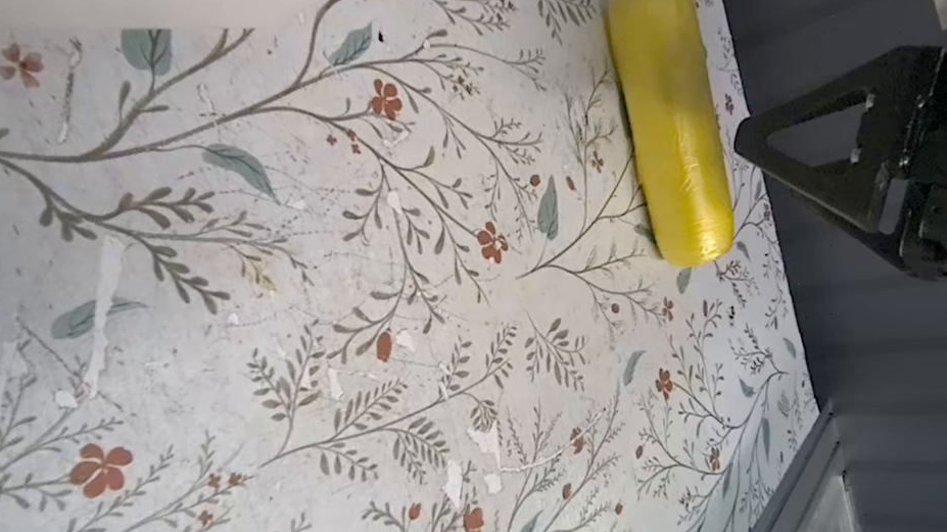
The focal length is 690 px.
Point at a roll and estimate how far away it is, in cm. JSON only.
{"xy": [654, 11], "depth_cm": 38.7}
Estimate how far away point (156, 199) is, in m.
0.202
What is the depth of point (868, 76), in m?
0.274
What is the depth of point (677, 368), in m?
0.436
